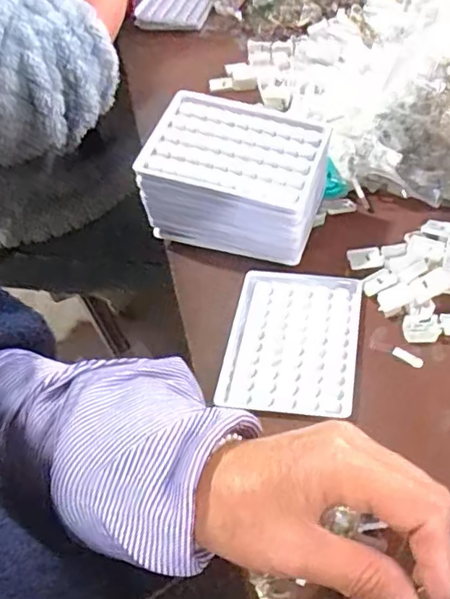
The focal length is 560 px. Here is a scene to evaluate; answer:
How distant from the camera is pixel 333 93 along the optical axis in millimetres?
608

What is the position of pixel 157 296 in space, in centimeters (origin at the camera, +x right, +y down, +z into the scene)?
(-9.1, 0.0, 81.8)

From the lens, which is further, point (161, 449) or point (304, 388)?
point (304, 388)

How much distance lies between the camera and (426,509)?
222mm

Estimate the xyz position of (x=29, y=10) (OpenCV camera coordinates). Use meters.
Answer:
(-0.190, -0.287, 0.623)

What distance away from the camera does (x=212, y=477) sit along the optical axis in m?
0.258

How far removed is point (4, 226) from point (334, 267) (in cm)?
49.3

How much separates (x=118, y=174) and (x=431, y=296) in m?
0.486

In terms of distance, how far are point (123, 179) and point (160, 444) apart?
56.3 centimetres

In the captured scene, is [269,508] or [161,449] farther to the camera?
[161,449]

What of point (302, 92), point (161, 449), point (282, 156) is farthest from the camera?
point (302, 92)

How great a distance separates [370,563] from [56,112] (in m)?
0.556

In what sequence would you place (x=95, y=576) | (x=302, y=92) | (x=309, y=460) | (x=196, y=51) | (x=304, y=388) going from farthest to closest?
(x=196, y=51) > (x=302, y=92) > (x=304, y=388) > (x=95, y=576) > (x=309, y=460)

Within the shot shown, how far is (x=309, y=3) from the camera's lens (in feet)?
2.541

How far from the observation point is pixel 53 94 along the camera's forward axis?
2.033 feet

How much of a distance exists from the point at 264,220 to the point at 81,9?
37.0 cm

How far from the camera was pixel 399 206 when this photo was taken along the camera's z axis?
51.7cm

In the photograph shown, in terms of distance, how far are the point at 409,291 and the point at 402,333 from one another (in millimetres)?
36

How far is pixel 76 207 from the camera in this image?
79.1cm

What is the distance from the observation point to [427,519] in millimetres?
221

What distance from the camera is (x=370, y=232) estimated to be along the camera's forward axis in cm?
48.7

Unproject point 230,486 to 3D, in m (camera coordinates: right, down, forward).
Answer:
(0.003, 0.086, 0.252)

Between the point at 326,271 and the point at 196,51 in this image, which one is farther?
the point at 196,51
